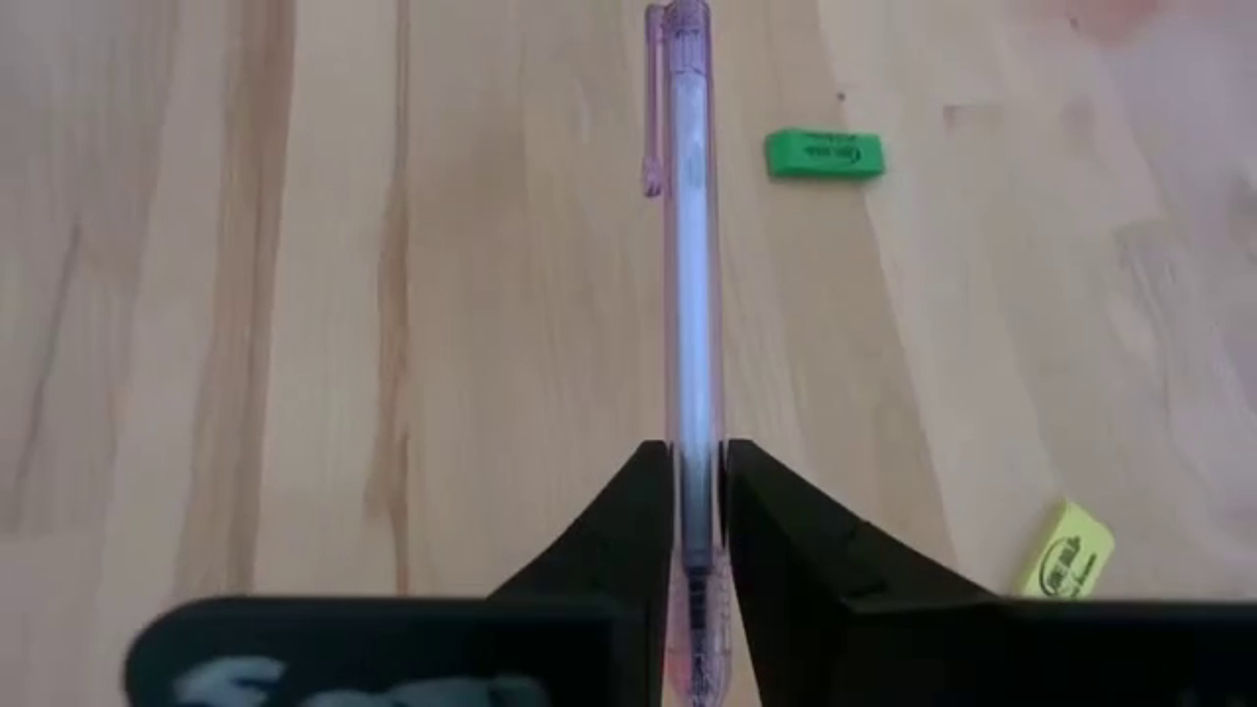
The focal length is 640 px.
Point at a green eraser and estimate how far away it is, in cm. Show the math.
Position in the image: (825, 152)
Opposite edges: (764, 152), (884, 156)
Size in the image = √((884 - 764)² + (156 - 152)²) = 120 px
Actual size ≈ 5.1 cm
Distance from the camera = focal length · actual size / size in the image = 640 · 5.1 / 120 = 27.2 cm
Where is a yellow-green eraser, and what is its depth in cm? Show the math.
Position in the image: (1061, 550)
Opposite edges: (1038, 544), (1099, 576)
Size in the image = √((1099 - 1038)² + (576 - 544)²) = 69 px
Actual size ≈ 2.3 cm
Distance from the camera = focal length · actual size / size in the image = 640 · 2.3 / 69 = 21.3 cm
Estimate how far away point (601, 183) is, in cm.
25.6
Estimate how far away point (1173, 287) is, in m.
0.267
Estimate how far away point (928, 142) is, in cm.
27.9
